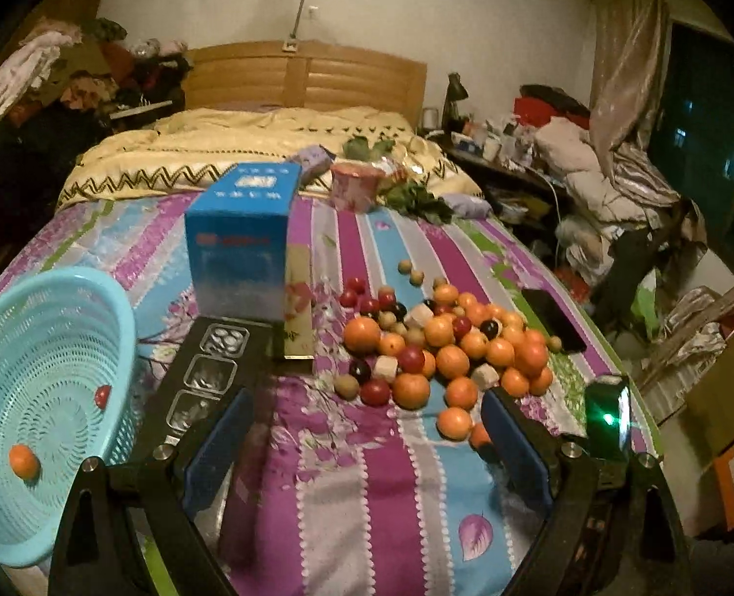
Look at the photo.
Checking: how far is the point at (315,154) from the point at (289,457) (mm)? Digits only. -> 725
Can you tell how far the point at (315,154) is from the camera (mm)? Digits only. -> 732
Determine whether the point at (252,344) is located at a distance greater than 91mm from the camera. Answer yes or no. -> yes
I'm wondering how far the point at (224,231) is from the point at (345,247). [mm] Digits only. -> 370
Please give distance of the point at (532,295) from the point at (252,344). [mm] Digits only. -> 507
Is it the point at (532,295) or the point at (289,457) that's farther from the camera? -> point at (532,295)
